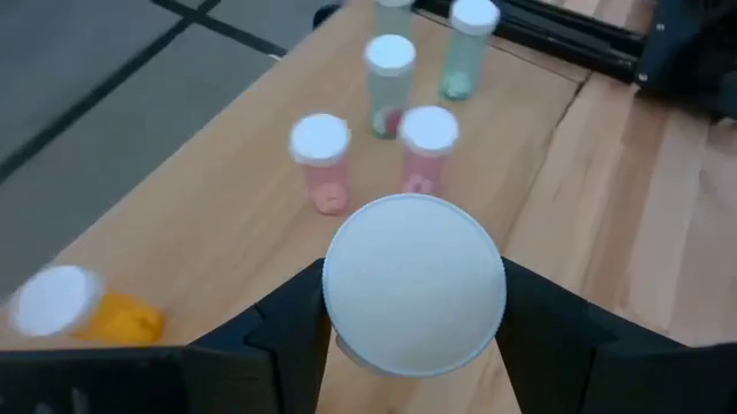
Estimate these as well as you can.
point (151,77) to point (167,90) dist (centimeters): 12.0
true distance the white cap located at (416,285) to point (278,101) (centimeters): 21.0
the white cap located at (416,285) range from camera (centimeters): 8.9
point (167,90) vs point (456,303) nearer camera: point (456,303)
